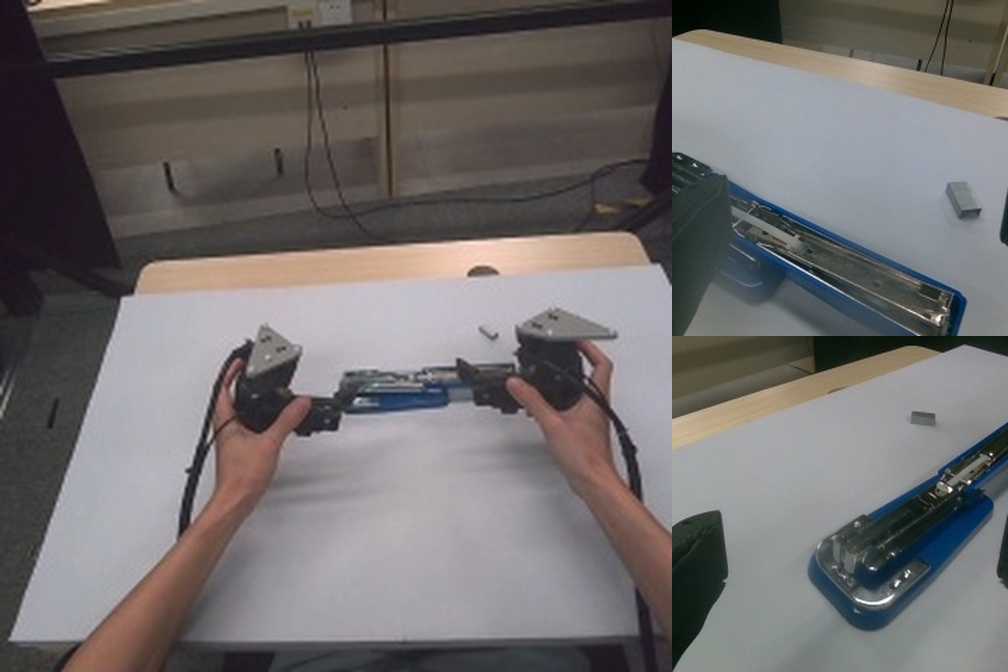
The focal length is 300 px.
Q: Which lies at a shorter distance from the camera: point (827,625) or point (976,472)?
A: point (827,625)
Q: Next, the distance between the opened blue stapler at (915,527) and point (693,615). I need it in centimeters.
A: 13 centimeters
Q: What is the distance between point (963,574) and point (958,532), measured point to point? I need it in centimeters.
A: 3 centimeters
